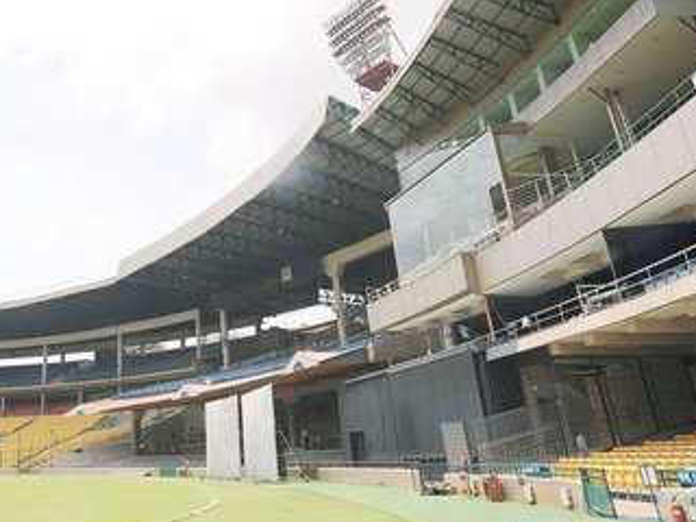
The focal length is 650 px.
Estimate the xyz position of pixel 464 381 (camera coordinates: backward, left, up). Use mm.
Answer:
(-27320, -4168, -4458)

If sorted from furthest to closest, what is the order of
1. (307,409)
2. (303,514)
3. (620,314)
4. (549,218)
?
(307,409)
(549,218)
(620,314)
(303,514)

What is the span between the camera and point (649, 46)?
24348mm

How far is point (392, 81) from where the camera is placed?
106ft

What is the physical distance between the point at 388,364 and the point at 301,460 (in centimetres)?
665

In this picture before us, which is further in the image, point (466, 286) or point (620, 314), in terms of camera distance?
point (466, 286)

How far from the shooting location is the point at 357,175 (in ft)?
135

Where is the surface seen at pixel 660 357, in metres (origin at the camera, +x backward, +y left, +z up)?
(-28.38, -11.59, -3.41)

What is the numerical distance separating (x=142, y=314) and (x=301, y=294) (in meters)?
15.5

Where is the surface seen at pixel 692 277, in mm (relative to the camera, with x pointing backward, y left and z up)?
(-17943, -8197, -204)

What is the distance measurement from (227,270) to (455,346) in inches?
1094

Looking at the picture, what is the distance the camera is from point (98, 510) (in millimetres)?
16905

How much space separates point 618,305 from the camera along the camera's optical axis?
67.7 feet

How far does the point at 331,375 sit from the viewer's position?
40.3 metres

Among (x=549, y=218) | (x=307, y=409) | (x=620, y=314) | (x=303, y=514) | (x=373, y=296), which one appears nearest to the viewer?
(x=303, y=514)

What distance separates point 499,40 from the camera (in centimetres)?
2999

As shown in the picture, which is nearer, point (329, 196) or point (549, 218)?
point (549, 218)

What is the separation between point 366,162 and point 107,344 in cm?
3788

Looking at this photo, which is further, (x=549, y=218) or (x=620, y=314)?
(x=549, y=218)

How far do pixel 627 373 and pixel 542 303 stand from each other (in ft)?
14.4

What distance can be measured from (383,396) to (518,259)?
378 inches

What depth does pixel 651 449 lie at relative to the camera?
21.8 m

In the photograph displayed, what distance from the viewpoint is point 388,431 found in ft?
104
